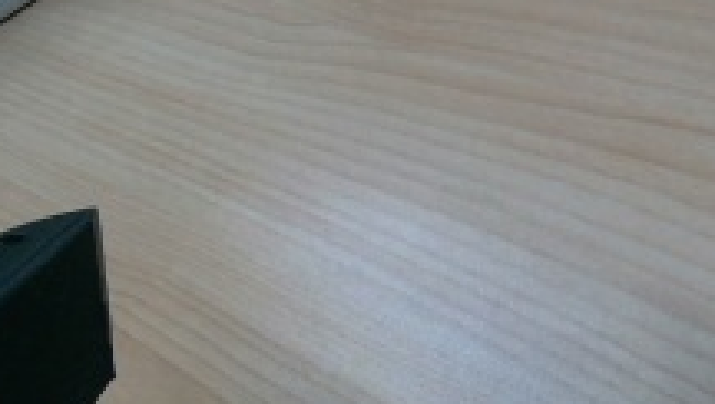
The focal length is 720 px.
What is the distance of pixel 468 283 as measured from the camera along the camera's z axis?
15.8 centimetres

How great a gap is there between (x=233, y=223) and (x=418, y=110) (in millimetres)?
61

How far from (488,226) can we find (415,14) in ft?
0.327

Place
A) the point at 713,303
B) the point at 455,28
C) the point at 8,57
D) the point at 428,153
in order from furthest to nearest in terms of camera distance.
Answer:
1. the point at 8,57
2. the point at 455,28
3. the point at 428,153
4. the point at 713,303

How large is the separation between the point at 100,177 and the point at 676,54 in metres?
0.168

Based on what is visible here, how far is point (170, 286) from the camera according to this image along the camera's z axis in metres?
0.175

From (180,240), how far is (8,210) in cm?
6.1

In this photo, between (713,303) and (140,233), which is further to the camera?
(140,233)

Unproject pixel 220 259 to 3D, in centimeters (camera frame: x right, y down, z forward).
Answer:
(-3.4, 1.4, 17.8)

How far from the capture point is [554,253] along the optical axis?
0.159 meters

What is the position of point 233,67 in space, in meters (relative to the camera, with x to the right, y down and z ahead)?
(-0.041, -0.044, 0.239)

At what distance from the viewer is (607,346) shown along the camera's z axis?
0.141 metres

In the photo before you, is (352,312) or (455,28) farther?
(455,28)

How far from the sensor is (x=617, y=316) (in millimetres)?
144

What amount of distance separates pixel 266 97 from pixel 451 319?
0.338ft

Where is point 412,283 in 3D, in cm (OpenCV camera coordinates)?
(1.2, 1.8, 16.1)

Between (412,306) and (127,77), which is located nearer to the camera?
(412,306)

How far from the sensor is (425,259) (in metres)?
0.165

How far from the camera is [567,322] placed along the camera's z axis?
0.479 feet

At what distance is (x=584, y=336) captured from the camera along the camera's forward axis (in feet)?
0.470

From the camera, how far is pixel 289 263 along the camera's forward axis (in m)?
0.173

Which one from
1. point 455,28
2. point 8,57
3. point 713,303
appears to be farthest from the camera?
point 8,57

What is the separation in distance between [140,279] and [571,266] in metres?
0.103
